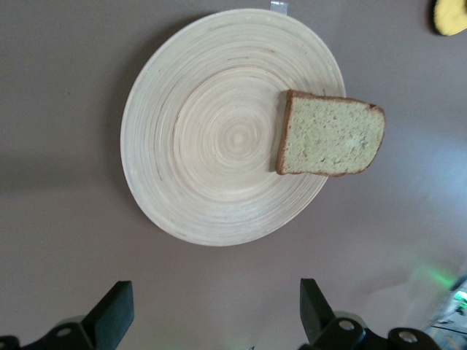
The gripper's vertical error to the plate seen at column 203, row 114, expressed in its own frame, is 12 cm up.
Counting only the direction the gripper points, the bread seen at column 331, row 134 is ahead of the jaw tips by 23 cm.
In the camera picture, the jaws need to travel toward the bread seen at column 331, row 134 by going up.
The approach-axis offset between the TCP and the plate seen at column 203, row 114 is 19 cm.
